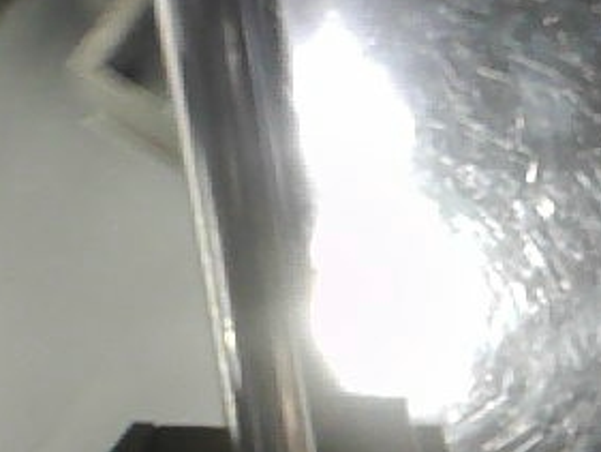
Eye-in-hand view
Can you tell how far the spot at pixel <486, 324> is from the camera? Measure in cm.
29.4 cm

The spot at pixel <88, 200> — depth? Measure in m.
1.054 m

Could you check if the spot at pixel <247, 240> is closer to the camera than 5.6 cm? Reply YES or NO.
NO

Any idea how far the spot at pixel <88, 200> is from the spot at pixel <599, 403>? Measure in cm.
81.9 cm

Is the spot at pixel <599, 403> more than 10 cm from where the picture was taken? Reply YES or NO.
YES

